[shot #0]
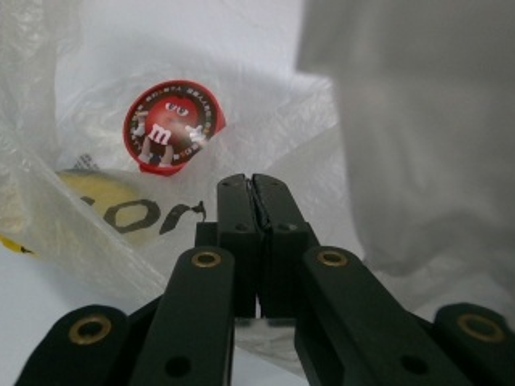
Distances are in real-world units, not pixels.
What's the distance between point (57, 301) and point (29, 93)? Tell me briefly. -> The Euclidean distance from point (57, 301) to point (29, 93) measures 7.9 inches.
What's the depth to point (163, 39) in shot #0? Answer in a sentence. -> From where the picture was taken, point (163, 39) in shot #0 is about 13.0 inches away.
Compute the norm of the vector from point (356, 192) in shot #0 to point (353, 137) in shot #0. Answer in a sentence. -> The distance of point (356, 192) in shot #0 from point (353, 137) in shot #0 is about 1.7 inches.
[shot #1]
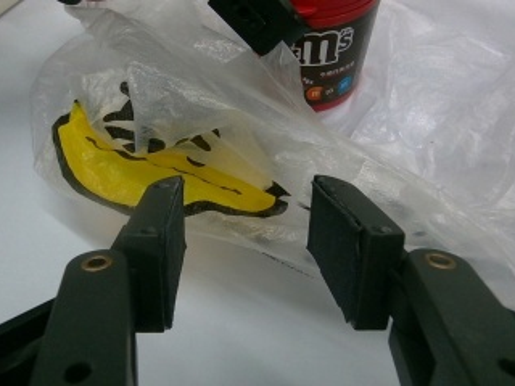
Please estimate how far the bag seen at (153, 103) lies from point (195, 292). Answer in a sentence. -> The direct distance between the bag seen at (153, 103) and point (195, 292) works out to 3.5 inches.
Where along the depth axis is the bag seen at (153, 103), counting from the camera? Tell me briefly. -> The depth of the bag seen at (153, 103) is 4.8 inches.
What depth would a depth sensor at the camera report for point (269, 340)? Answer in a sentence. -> From where the picture was taken, point (269, 340) is about 6.0 inches away.
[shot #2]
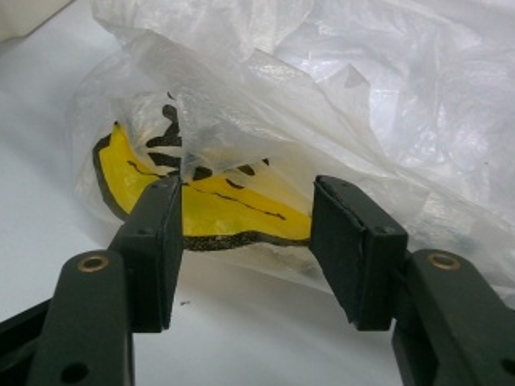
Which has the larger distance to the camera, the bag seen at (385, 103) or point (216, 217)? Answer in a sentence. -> Of the bag seen at (385, 103) and point (216, 217), the camera is farther from the bag seen at (385, 103).
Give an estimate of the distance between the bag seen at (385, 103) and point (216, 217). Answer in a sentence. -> A straight line from the bag seen at (385, 103) to point (216, 217) would be 5.1 inches long.
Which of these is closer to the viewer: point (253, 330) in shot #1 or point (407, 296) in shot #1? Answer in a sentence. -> From the camera's viewpoint, the closer of point (253, 330) in shot #1 and point (407, 296) in shot #1 is point (407, 296) in shot #1.
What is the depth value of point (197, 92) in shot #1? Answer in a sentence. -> In camera coordinates, point (197, 92) in shot #1 has a depth of 4.8 inches.
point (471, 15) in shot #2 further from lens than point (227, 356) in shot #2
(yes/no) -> yes
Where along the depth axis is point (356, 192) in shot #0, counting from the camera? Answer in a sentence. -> Along the camera's viewing axis, point (356, 192) in shot #0 is 10.3 inches out.
